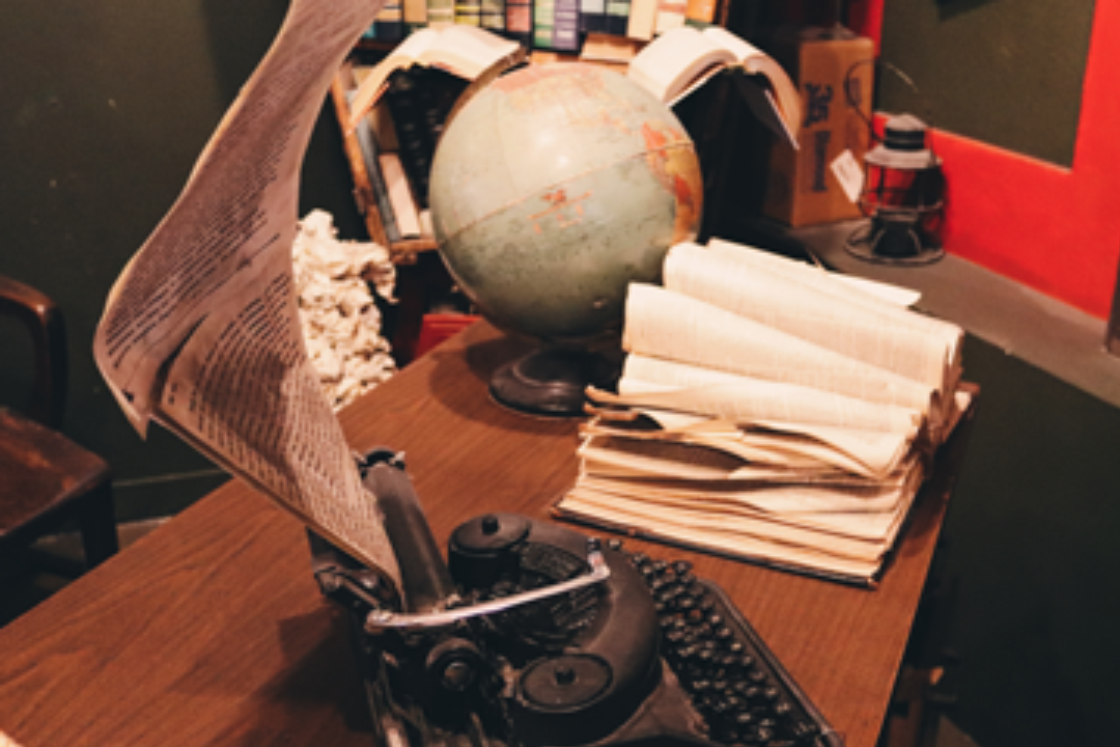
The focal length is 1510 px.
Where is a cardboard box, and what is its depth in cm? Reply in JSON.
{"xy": [822, 126], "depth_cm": 238.1}
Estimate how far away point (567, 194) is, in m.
1.302
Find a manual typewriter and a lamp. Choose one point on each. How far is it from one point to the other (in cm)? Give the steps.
Manual typewriter: pixel (561, 695), depth ≈ 93.0 cm
Lamp: pixel (900, 197), depth ≈ 230.0 cm
Difference in the image plane ≈ 63.7 cm
Depth difference = 230.0 − 93.0 = 137.0 cm
Total distance = √(difference in the image plane² + depth difference²) = √(63.7² + 137.0²) = 151.1 cm
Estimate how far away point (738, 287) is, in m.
1.288
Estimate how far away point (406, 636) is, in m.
0.965
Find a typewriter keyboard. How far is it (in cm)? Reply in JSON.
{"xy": [726, 664], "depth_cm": 103.6}
